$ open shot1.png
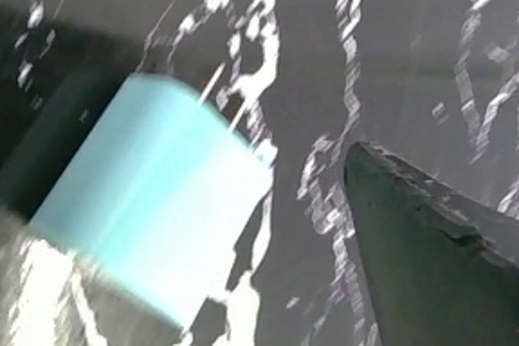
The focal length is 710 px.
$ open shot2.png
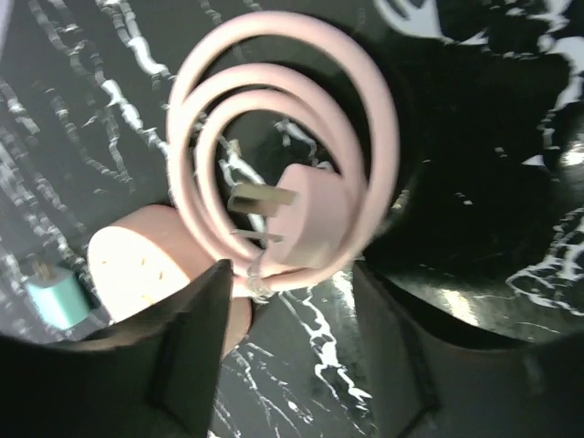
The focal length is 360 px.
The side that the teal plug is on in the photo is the left.
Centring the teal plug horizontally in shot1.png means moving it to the right.
